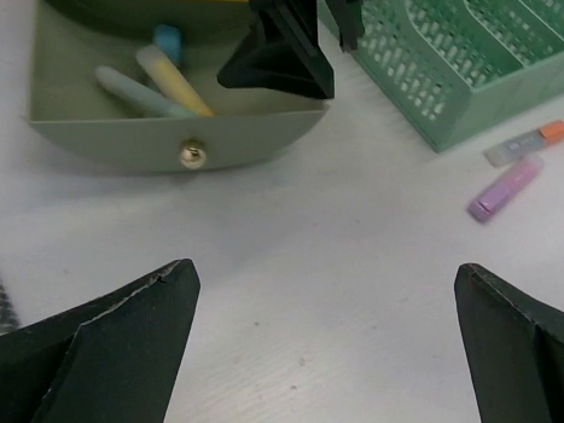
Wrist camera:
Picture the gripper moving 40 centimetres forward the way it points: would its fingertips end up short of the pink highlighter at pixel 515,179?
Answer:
no
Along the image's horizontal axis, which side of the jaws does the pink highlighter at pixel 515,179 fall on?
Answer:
right
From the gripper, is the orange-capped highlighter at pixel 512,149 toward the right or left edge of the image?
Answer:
right
